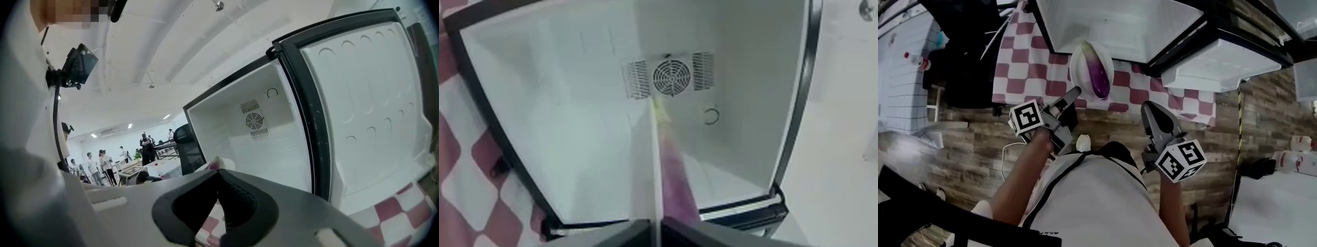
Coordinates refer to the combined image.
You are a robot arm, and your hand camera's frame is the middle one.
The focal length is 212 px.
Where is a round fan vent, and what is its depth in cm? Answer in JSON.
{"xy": [668, 72], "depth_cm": 47.9}
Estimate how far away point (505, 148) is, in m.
0.304
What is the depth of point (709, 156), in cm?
51.1
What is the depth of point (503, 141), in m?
0.296
